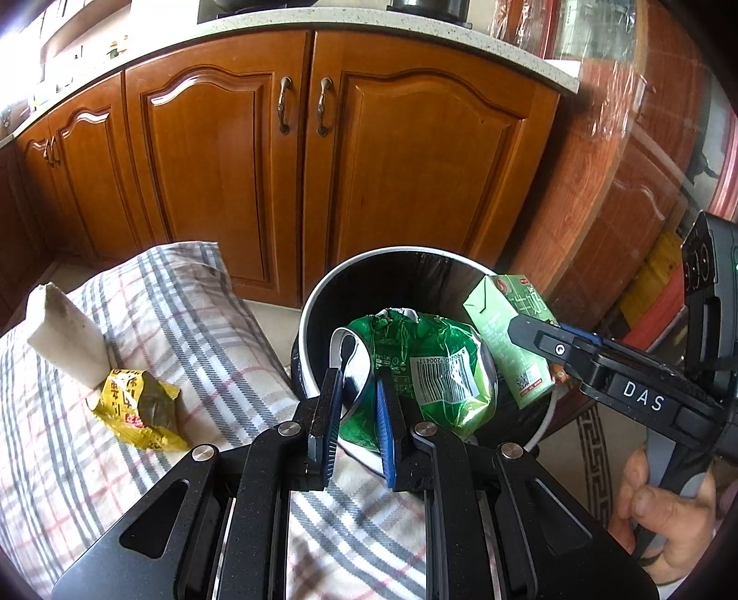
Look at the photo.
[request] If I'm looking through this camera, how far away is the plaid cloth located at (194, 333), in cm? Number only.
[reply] 18.2
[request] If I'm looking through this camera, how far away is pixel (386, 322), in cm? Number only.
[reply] 13.3
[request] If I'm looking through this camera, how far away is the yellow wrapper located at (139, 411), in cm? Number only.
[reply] 10.8
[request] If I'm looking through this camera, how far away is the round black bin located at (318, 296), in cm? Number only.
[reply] 20.9
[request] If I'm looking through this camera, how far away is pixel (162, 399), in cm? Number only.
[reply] 13.1
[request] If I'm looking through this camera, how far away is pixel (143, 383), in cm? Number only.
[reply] 11.6
